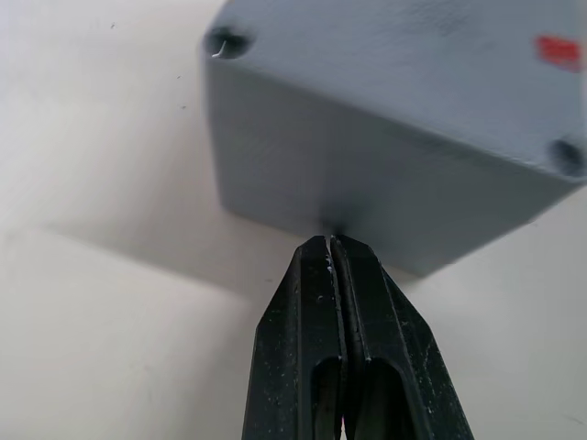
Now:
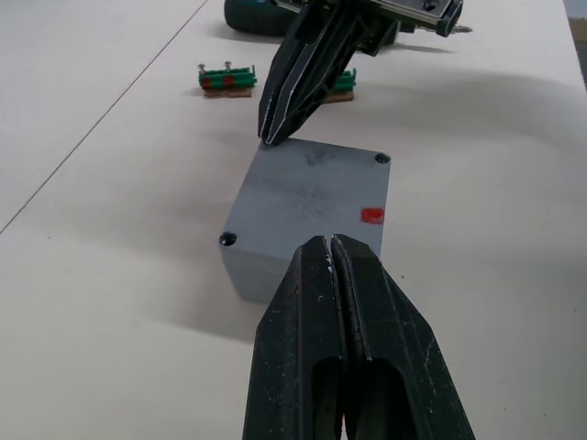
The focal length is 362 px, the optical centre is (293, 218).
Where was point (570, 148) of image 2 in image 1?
out of view
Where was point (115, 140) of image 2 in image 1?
out of view
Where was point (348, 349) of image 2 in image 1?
on the gripper
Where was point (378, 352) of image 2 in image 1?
on the gripper
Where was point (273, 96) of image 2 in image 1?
out of view
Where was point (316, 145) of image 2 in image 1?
out of view
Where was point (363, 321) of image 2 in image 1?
on the gripper
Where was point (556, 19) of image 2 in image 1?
out of view
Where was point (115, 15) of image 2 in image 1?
out of view
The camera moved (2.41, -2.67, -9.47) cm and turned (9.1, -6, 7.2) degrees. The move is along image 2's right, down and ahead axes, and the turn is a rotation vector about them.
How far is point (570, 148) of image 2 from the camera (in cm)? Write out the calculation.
Match in image 1: out of view, so can't triangulate
Estimated depth ≈ 28.4 cm
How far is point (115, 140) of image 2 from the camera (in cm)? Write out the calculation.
Match in image 1: out of view, so can't triangulate
Estimated depth ≈ 28.5 cm
